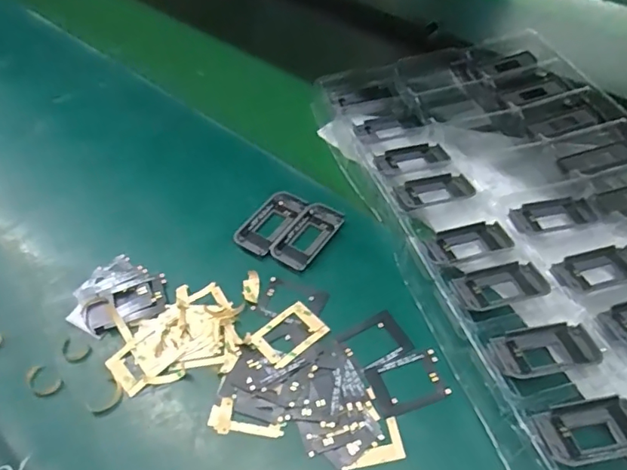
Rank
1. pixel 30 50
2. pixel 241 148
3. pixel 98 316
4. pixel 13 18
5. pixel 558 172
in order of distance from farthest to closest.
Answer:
1. pixel 13 18
2. pixel 30 50
3. pixel 241 148
4. pixel 558 172
5. pixel 98 316

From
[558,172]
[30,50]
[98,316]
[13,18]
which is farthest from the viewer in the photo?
[13,18]

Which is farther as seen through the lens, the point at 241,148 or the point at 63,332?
the point at 241,148

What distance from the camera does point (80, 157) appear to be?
0.61 metres

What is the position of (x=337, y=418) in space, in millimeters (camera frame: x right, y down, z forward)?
(17, 129, 364)

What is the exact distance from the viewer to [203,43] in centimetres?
73.8

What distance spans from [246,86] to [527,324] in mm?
470

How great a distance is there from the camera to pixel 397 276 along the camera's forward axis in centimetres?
44.5

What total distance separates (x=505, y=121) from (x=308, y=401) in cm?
38.1

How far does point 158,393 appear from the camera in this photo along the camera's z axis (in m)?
0.39

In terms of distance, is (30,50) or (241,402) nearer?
(241,402)

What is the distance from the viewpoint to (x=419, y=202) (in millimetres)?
492

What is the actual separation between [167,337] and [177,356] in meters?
0.02

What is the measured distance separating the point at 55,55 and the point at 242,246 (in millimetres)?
472

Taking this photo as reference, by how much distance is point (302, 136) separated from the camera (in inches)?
24.91

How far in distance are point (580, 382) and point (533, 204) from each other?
18.2 centimetres

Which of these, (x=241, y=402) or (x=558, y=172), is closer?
(x=241, y=402)

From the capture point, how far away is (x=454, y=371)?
0.38m

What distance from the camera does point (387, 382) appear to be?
1.261 feet

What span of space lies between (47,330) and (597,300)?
44.7cm

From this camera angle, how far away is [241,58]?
69.7 cm

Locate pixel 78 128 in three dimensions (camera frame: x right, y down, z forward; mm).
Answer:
(-285, -129, 624)

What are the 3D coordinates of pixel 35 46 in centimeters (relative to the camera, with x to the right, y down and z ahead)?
(-40.3, -27.4, 74.9)
